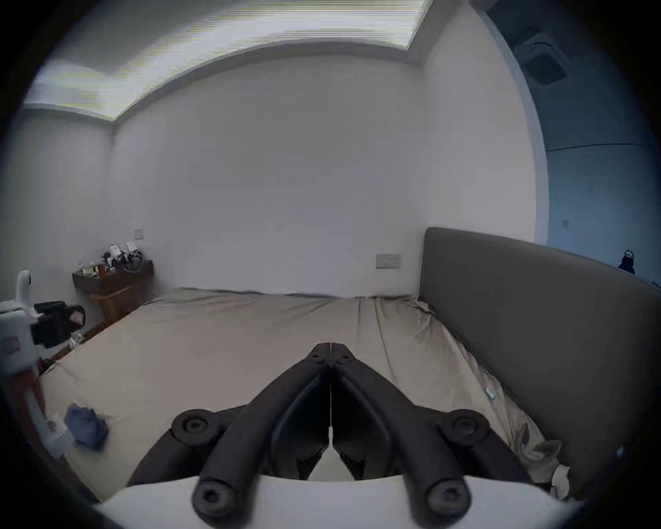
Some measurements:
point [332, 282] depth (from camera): 1333 mm
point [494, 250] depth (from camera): 571 mm
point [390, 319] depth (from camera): 1031 mm
